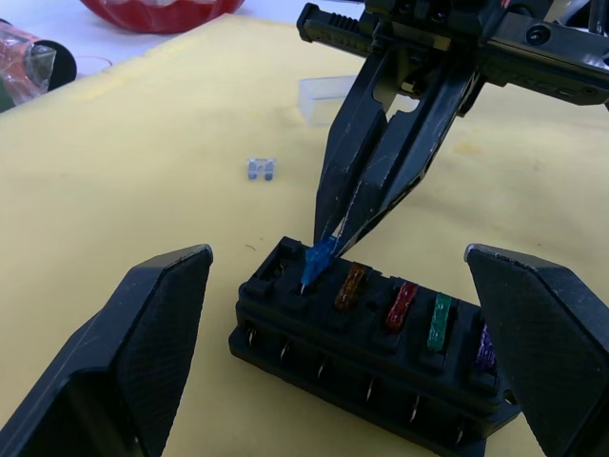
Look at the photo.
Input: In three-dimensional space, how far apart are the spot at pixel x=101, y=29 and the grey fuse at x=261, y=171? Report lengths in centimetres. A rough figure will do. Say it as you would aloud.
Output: forty-three centimetres
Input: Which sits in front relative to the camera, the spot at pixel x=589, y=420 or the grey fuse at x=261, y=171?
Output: the spot at pixel x=589, y=420
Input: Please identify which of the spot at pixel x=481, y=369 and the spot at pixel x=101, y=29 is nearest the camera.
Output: the spot at pixel x=481, y=369
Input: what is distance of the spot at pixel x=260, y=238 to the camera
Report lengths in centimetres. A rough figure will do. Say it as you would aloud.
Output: twenty centimetres
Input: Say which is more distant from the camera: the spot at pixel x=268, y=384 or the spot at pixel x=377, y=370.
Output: the spot at pixel x=268, y=384
